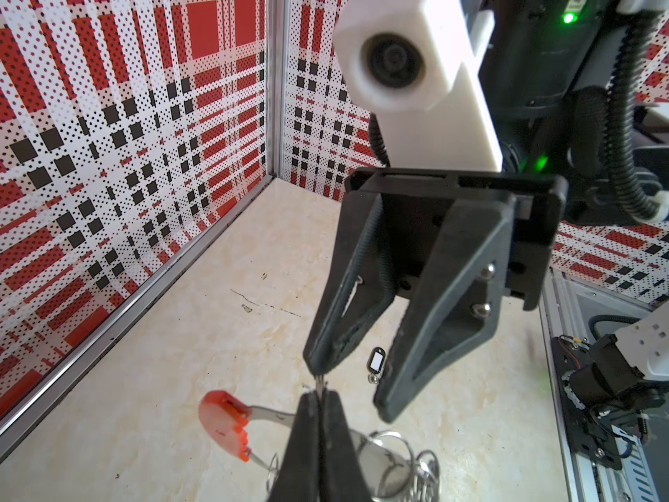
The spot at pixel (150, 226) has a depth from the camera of 51.6 cm.
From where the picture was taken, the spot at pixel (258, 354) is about 46.8 cm away.
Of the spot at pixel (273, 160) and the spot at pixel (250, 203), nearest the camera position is the spot at pixel (250, 203).
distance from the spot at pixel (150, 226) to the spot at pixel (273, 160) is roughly 39.4 cm
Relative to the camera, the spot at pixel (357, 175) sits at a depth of 16.3 cm.
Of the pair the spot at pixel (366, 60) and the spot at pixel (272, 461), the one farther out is the spot at pixel (272, 461).
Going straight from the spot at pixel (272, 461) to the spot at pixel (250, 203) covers 51.3 cm.
